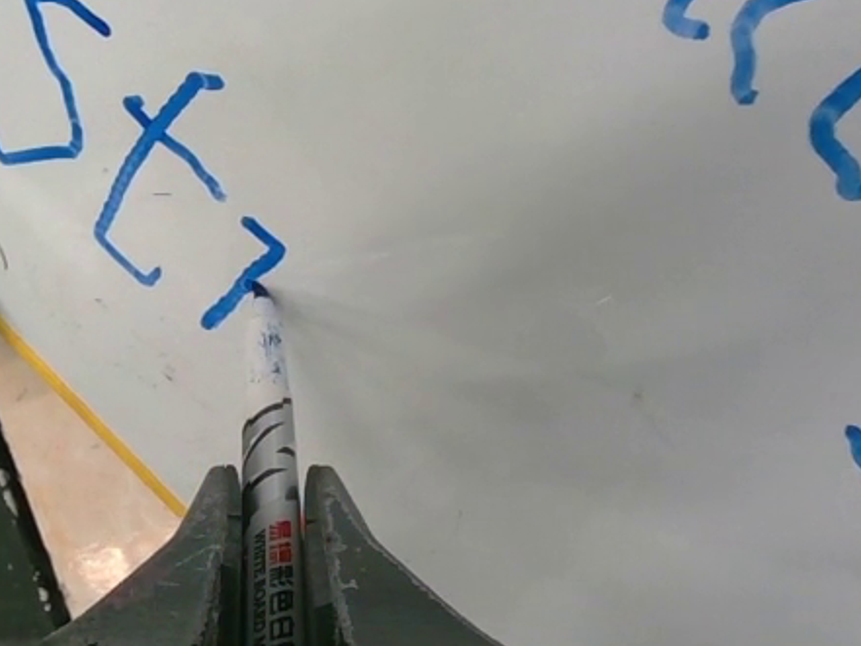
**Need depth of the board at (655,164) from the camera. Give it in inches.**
5.1 in

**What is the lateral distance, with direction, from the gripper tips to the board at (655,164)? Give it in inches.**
right by 2.3 in

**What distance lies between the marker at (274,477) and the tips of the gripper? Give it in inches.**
0.7 in

